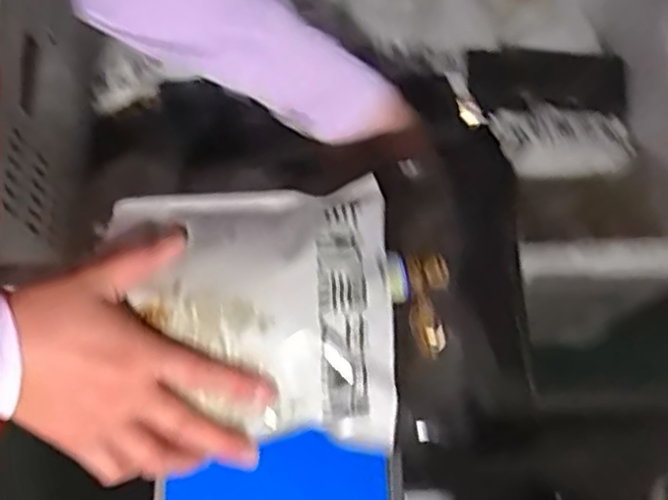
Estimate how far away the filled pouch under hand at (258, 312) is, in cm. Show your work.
Endpoints: (103, 237), (384, 237)
True size ≈ 16.5 cm
Size in the image = 384 - 103 = 281 px
Focal length ≈ 700 px
Distance from the camera = focal length · true size / size in the image = 700 · 16.5 / 281 = 41.1 cm
